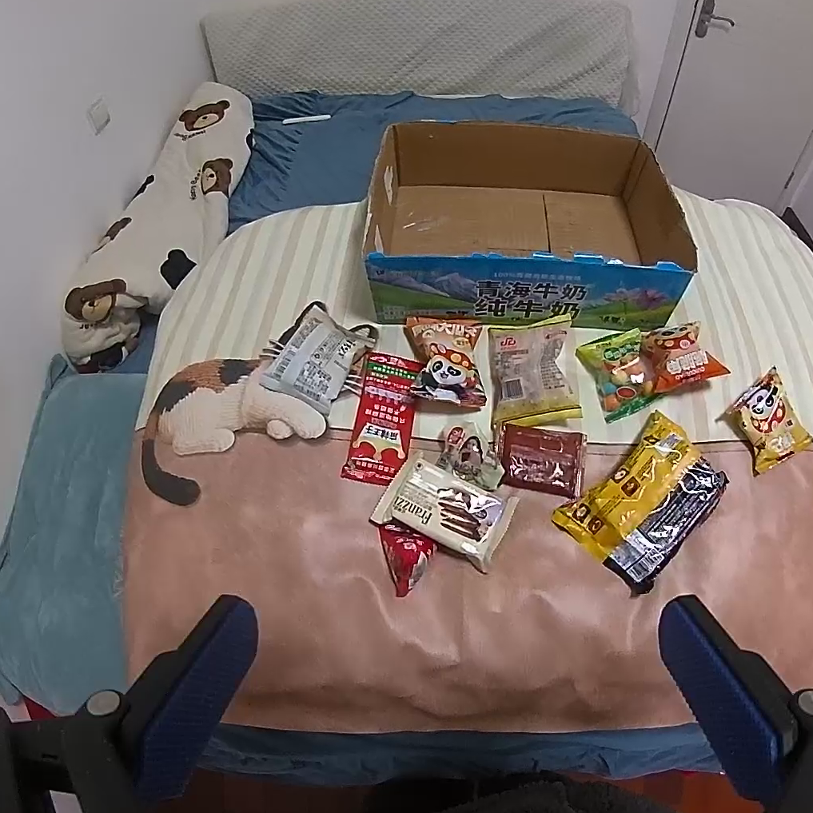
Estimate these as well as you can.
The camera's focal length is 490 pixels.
To put the red snack packet at (383,419) on the opposite side of the yellow noodle packet at (610,509) in the camera's view, should it be moved right or left?
Right.

If a laser pointer held at the yellow noodle packet at (610,509) put its dot on the red snack packet at (383,419), in which direction across the image was it shining, left or right?
Left.

